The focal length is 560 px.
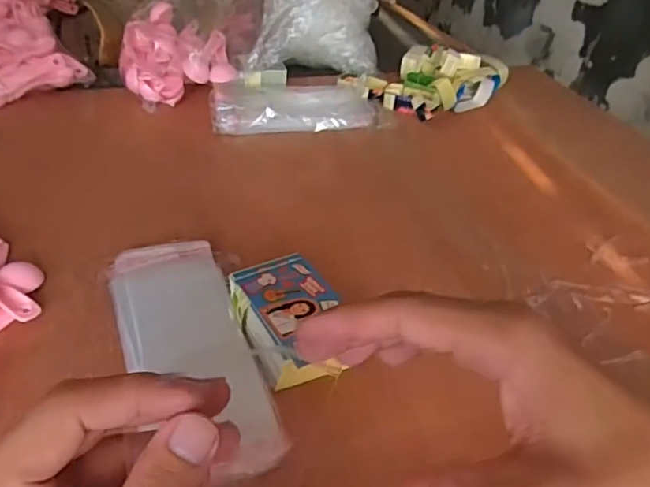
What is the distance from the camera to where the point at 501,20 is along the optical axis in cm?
199.6

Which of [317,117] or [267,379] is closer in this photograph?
[267,379]

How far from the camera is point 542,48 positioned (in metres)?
1.788

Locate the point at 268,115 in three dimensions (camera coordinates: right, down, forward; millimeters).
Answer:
(-71, -161, 704)

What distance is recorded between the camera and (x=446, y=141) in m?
0.747

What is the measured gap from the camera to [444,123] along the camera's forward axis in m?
0.797

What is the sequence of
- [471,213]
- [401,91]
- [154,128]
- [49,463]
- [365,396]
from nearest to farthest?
[49,463] → [365,396] → [471,213] → [154,128] → [401,91]

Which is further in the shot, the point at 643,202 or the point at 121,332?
the point at 643,202

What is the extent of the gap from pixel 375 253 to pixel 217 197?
180 mm

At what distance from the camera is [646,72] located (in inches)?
55.19

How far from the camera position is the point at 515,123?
82.4 cm

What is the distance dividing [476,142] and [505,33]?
4.652ft

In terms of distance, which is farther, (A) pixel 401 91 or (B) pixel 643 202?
(A) pixel 401 91

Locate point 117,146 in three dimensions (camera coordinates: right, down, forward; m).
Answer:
(-0.246, -0.116, 0.659)

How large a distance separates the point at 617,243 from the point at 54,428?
579 millimetres

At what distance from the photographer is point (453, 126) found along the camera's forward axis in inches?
31.23

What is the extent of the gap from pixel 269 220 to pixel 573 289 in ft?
0.954

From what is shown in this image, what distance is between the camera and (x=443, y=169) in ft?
2.241

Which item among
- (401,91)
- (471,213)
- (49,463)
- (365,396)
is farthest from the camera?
(401,91)

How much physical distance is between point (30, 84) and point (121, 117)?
0.455 ft

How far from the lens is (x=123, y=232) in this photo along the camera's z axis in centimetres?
52.8

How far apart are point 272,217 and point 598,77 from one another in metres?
1.343

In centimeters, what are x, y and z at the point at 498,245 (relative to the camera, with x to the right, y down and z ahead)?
(17.1, 0.2, 56.4)
